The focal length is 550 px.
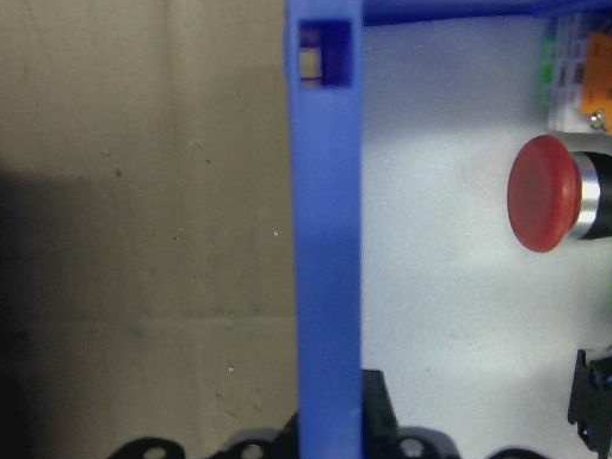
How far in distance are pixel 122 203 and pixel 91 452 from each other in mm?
141

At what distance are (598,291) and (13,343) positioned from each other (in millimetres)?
287

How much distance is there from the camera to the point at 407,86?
22.8 centimetres

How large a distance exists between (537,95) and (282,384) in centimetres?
18.5

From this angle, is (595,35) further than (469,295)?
No

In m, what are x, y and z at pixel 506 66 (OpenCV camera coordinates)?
(0.083, -0.068, 0.226)

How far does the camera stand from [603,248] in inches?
9.72

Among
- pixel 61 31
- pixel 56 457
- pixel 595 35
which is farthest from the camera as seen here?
pixel 56 457

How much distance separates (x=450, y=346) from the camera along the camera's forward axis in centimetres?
26.1

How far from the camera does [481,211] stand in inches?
9.59

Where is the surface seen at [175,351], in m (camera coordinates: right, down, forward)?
(-0.067, 0.062, 0.286)

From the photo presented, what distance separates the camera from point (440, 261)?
0.818 ft

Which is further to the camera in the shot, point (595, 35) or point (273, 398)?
point (273, 398)

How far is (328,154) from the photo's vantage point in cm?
9.6

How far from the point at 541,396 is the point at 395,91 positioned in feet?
0.533

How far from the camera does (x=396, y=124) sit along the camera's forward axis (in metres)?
0.232

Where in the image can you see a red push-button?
(544, 194)

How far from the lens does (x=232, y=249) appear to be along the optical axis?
0.272 meters
